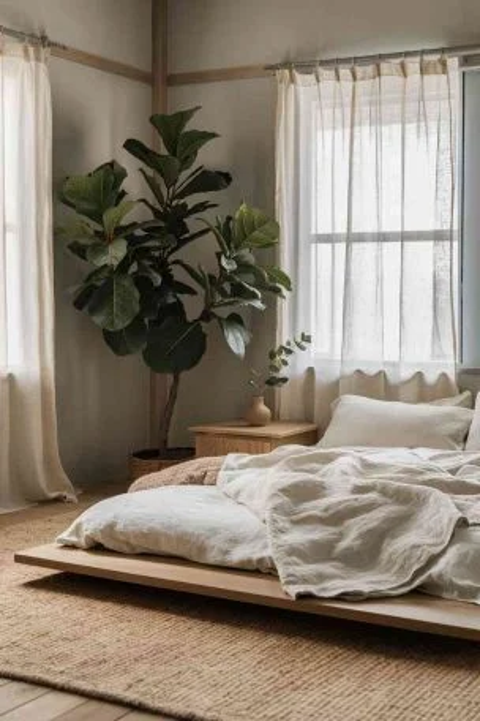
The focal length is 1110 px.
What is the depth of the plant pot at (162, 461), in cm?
614.1
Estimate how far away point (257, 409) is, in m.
5.934
